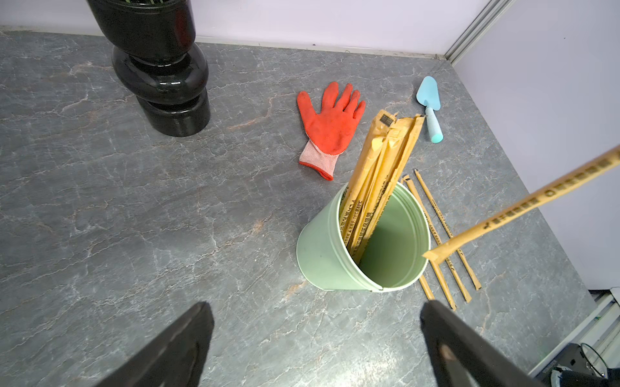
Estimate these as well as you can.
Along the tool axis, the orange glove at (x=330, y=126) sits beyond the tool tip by 37.2 cm.
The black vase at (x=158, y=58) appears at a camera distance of 23.4 cm.
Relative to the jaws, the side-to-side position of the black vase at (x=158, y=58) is 16.7 cm left.
